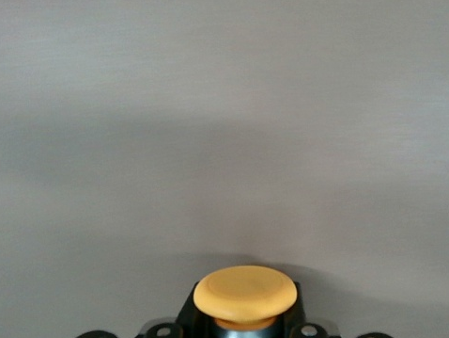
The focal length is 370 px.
Looking at the picture, what's the actual width of the orange-capped button at (241,297)? Answer in a sentence. -> The orange-capped button at (241,297) has a width of 38 millimeters.
Estimate depth: the orange-capped button at (241,297). Answer in a sentence. -> In camera coordinates, the orange-capped button at (241,297) has a depth of 129 millimeters.
